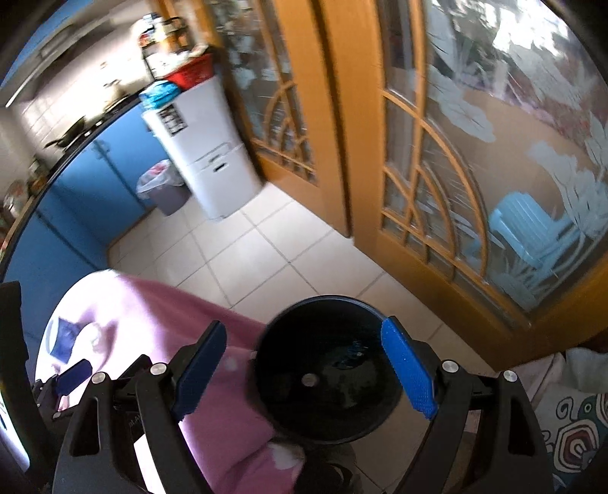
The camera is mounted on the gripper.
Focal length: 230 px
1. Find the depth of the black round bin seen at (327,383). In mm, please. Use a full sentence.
The black round bin seen at (327,383) is at a depth of 451mm.
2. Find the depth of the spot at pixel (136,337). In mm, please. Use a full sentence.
The spot at pixel (136,337) is at a depth of 204mm.
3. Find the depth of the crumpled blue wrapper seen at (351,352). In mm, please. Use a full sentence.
The crumpled blue wrapper seen at (351,352) is at a depth of 470mm.
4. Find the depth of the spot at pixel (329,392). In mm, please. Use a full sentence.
The spot at pixel (329,392) is at a depth of 440mm.
